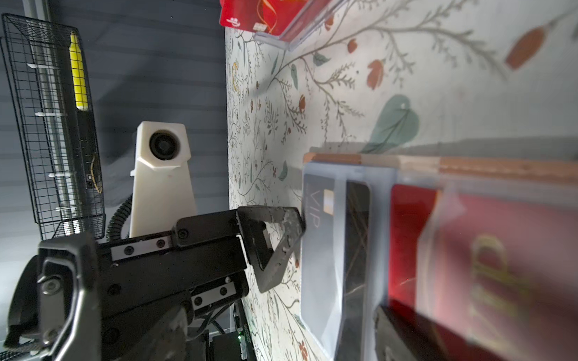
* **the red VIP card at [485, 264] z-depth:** 0.066 meters
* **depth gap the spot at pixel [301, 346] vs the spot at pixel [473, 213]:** 0.129 meters
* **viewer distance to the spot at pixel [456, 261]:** 0.073 meters
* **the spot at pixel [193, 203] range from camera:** 0.200 meters
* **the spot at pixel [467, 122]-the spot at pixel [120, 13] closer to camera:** the spot at pixel [467, 122]
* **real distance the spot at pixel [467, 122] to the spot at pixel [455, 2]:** 0.034 meters
